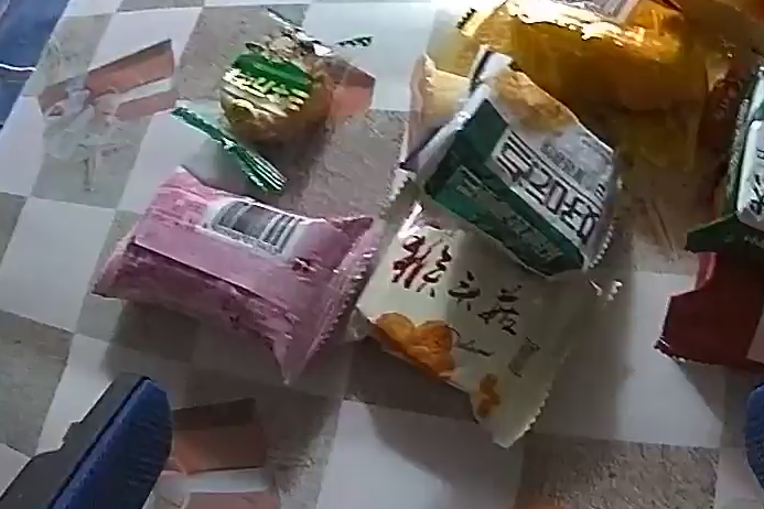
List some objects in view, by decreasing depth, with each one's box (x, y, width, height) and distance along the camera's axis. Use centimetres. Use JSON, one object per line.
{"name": "gold green wrapped candy", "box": [219, 42, 114, 102], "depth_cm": 28.0}
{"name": "pink snack package", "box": [94, 169, 285, 211], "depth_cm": 22.4}
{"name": "green biscuit package", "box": [403, 52, 215, 225], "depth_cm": 20.9}

